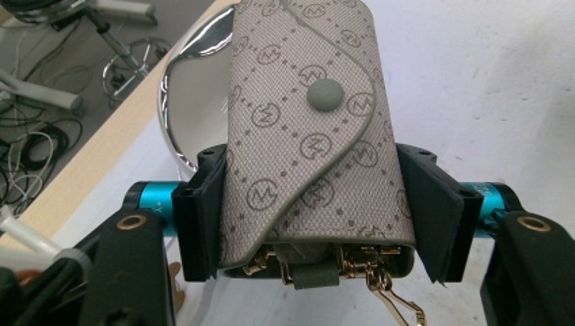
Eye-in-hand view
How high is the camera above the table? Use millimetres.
226 mm

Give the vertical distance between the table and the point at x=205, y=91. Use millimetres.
86 mm

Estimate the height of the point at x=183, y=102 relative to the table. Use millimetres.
95 mm

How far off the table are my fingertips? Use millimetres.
121 mm

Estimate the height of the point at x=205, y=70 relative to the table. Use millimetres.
101 mm

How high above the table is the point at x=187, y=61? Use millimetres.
113 mm

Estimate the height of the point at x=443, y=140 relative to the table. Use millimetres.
0 mm

